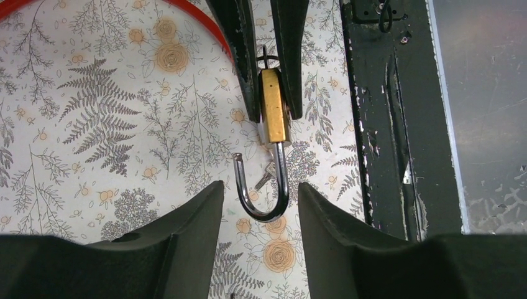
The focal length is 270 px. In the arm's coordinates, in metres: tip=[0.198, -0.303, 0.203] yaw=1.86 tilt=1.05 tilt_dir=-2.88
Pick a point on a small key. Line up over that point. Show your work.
Small key: at (258, 186)
Spot straight below the gripper: (257, 194)
Offset right in the image ≈ 0.002 m
Offset up in the image ≈ 0.010 m
Image right, in the arm's axes = (cos(yaw), sin(yaw)) = (cos(1.86), sin(1.86)) = (-0.285, 0.958)
Image up, in the arm's axes = (-sin(yaw), cos(yaw)) = (-0.958, -0.285)
Move = offset right * image right + offset up * image up = 0.002 * (-0.285, 0.958) + 0.010 * (-0.958, -0.285) = (-0.010, -0.001) m
Goal = tip + move = (0.198, -0.303) + (-0.010, -0.001) = (0.188, -0.304) m
Distance to move = sqrt((-0.010)^2 + (-0.001)^2) = 0.010 m
Lined up to begin with (within 0.02 m)? 0.010 < 0.02, so yes
